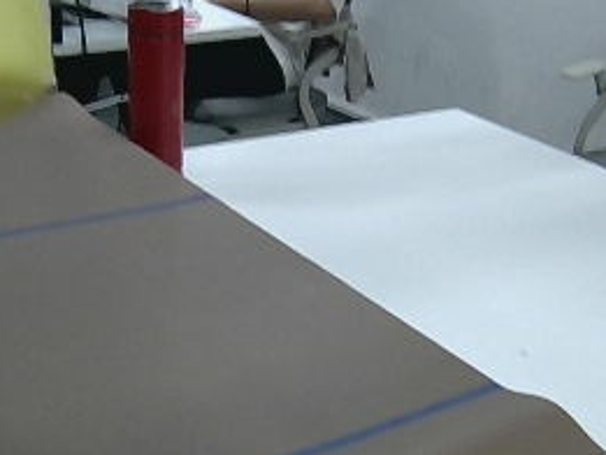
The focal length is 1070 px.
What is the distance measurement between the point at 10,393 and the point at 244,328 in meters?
0.213

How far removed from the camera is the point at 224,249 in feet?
3.539

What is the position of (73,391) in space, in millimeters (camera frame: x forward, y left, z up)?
(790, 171, -122)

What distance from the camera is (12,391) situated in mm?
785

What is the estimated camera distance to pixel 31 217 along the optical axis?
3.755 ft

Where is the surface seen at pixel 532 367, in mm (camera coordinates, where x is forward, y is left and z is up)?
(979, -211, -129)

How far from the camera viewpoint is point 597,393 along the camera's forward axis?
3.087ft

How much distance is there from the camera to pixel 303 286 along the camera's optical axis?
100.0 cm

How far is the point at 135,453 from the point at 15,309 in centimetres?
26.0

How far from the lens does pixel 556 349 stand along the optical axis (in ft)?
3.338

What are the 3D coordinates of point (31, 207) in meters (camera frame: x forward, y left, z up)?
(1.168, 0.295, 0.021)

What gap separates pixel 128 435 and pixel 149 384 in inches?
2.97

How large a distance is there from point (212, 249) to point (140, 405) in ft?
1.051

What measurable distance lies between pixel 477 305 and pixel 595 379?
169mm

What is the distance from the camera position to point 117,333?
0.887m

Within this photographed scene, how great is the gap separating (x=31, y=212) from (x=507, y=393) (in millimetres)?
577

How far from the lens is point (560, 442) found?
75.4cm

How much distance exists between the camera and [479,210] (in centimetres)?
138.9
